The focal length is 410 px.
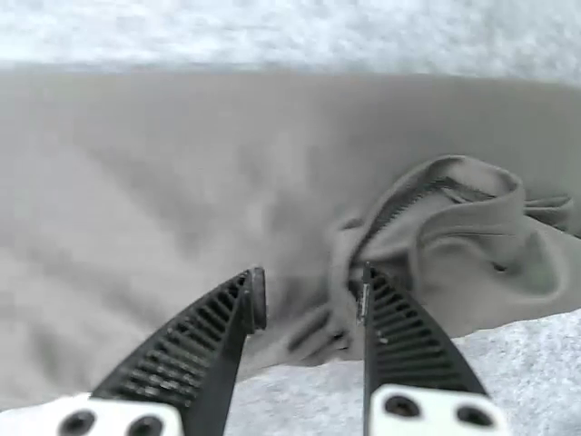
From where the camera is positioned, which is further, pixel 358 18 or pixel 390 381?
pixel 358 18

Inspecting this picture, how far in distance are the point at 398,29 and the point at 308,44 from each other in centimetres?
4.1

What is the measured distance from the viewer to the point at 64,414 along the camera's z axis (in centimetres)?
6.5

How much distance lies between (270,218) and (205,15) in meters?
0.088

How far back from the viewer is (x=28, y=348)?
19.2 centimetres

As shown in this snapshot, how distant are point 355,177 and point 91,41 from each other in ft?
0.412

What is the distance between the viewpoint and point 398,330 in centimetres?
8.8

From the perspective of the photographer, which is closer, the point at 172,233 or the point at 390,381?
the point at 390,381

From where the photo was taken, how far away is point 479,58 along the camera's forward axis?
188 mm

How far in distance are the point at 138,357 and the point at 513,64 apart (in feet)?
0.650

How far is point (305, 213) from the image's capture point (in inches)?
6.73

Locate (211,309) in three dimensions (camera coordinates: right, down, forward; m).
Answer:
(-0.016, 0.023, 0.098)

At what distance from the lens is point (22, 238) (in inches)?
7.76

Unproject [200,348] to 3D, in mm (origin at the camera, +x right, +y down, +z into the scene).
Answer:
(-16, 28, 84)

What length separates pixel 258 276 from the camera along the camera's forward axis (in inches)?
4.41

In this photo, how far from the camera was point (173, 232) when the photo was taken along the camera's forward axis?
17.2 cm

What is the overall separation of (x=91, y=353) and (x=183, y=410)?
13.0cm

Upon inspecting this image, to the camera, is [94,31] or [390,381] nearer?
[390,381]

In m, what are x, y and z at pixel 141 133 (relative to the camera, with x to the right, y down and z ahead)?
(-0.063, -0.036, 0.188)

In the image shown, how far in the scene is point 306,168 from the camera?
17.0 cm

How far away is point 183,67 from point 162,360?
13.8 cm
